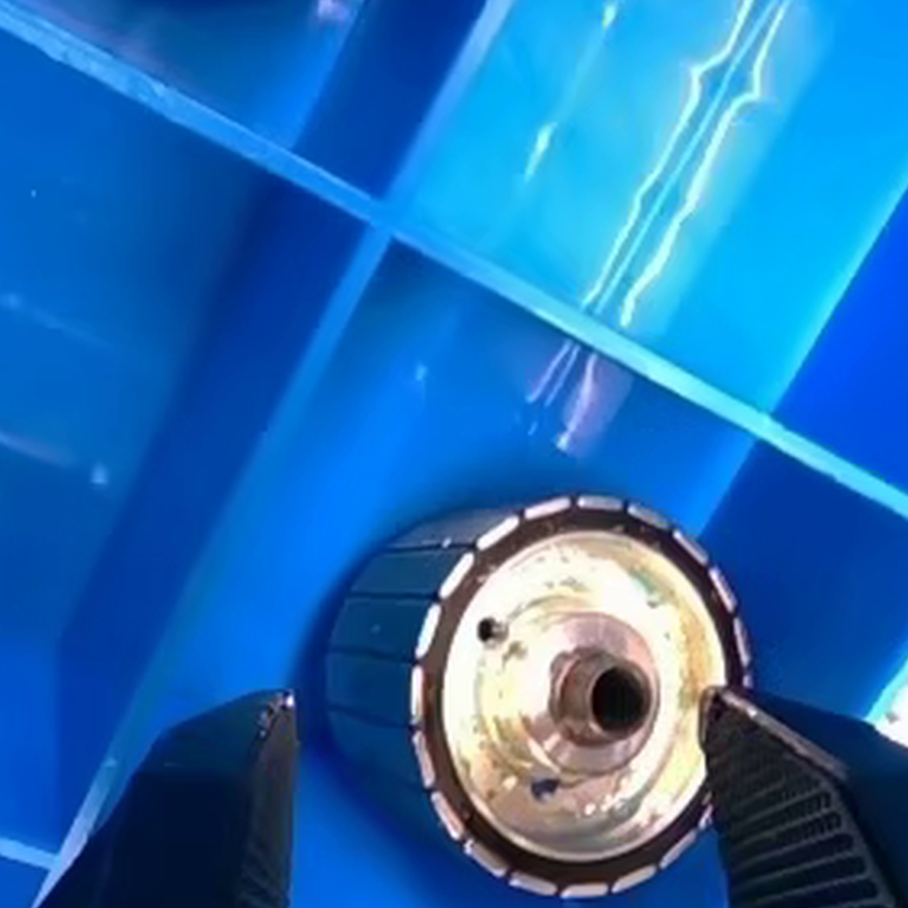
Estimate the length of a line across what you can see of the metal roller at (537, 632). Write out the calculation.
True size ≈ 3.7 cm
Edges: (476, 860), (574, 496)
Size in pixels = √((574 - 476)² + (860 - 496)²) = 377 px
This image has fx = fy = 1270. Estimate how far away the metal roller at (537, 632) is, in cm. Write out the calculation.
Distance from the camera = focal length × true size / size in pixels = 1270 × 3.7 / 377 = 12.5 cm
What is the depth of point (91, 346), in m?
0.123
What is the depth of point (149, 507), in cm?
12.1
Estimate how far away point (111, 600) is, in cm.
12.1
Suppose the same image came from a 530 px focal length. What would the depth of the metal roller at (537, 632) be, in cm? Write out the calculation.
Distance from the camera = focal length × true size / size in pixels = 530 × 3.7 / 377 = 5.2 cm
